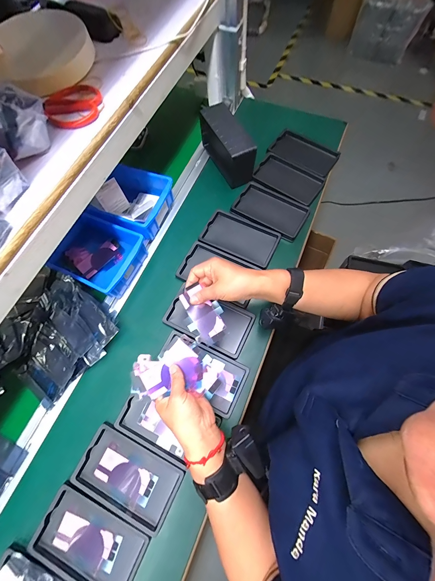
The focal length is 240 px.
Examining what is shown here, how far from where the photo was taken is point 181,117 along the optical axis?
2.430 ft

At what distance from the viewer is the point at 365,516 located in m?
0.168

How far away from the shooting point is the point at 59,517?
1.234ft

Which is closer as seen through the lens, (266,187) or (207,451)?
(207,451)

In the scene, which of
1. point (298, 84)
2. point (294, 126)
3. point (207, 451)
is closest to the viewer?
point (207, 451)

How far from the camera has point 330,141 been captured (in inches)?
28.09

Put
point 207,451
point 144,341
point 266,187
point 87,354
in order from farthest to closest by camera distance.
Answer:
point 266,187
point 144,341
point 87,354
point 207,451

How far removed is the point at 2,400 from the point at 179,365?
34.2 cm

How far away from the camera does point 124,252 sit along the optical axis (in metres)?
0.527

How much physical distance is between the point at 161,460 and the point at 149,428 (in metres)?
0.053

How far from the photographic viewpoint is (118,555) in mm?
361

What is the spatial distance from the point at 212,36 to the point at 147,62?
257mm

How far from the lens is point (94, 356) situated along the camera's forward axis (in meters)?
0.426

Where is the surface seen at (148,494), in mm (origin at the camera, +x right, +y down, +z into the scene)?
(-109, 321, 384)

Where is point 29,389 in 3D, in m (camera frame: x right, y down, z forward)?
(-0.343, 0.181, 0.445)

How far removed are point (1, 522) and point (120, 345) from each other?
1.009 feet

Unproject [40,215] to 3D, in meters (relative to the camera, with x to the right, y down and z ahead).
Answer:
(-0.224, -0.094, 0.308)

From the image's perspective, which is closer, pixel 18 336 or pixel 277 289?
pixel 277 289

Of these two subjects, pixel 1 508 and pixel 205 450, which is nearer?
pixel 205 450

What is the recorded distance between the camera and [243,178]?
58.2cm

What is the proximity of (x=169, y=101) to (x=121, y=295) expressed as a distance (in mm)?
610

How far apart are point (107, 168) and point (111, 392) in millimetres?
385

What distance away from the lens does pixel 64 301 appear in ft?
1.458
